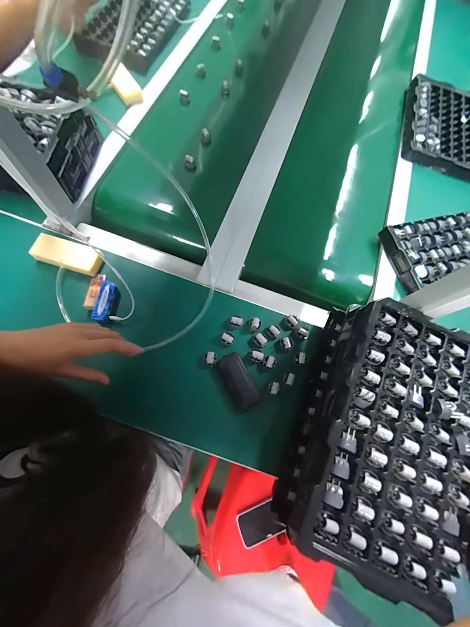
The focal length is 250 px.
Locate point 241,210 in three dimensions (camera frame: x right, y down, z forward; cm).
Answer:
(1.5, -23.6, 59.1)

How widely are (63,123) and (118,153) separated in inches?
4.42

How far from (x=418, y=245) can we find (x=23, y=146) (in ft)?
2.700

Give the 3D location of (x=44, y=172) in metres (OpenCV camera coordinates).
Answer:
(-0.358, -0.263, 0.486)

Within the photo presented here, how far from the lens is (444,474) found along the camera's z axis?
323 millimetres

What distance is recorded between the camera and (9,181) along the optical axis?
0.527 m

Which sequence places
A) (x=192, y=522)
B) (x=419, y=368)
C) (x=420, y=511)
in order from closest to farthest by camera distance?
(x=420, y=511), (x=419, y=368), (x=192, y=522)

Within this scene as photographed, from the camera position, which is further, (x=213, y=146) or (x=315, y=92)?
(x=213, y=146)

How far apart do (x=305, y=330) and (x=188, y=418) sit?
27.8cm

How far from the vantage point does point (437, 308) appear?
380 mm

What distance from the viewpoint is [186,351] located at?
0.486 m

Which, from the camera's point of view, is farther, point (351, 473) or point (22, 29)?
point (22, 29)

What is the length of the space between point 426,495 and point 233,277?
46.4 cm

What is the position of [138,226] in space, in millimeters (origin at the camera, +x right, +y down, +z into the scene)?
(-241, -214, 641)

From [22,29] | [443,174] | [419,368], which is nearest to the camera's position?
[419,368]

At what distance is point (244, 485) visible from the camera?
0.655m

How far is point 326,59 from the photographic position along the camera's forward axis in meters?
0.874

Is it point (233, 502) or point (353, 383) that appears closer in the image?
point (353, 383)

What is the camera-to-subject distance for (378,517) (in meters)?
0.302

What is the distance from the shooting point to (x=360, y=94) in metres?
1.123

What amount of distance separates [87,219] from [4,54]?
0.349m

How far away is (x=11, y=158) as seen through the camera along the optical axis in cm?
42.9

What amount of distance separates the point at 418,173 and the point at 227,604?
99.5cm
